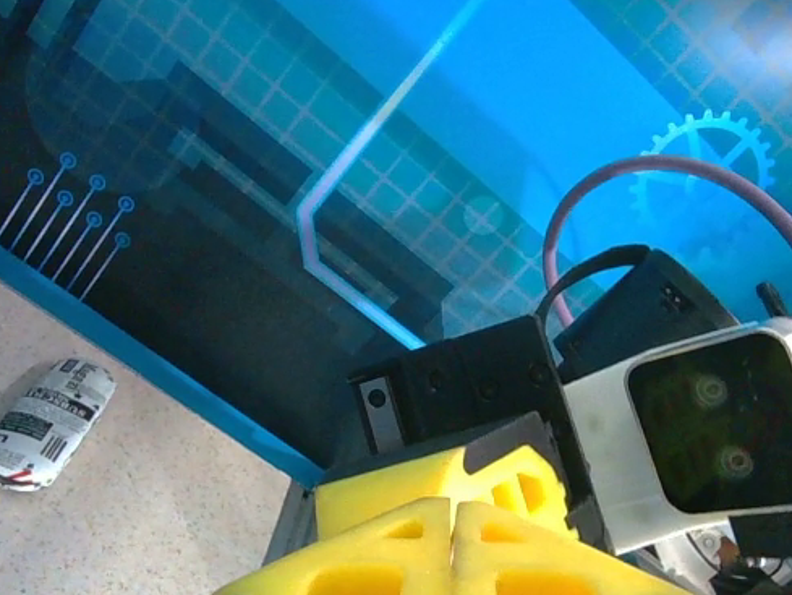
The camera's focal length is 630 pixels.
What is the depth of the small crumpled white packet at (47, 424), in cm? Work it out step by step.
Actual size ≈ 6.7 cm
Endpoints: (14, 401), (78, 447)
Size in pixels = sqrt((78 - 14)^2 + (447 - 401)^2) = 79 px
Depth = focal length * actual size / size in pixels = 630 * 6.7 / 79 = 53.4 cm
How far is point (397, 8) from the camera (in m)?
0.619
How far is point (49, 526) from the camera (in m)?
0.504
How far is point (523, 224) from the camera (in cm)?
70.0
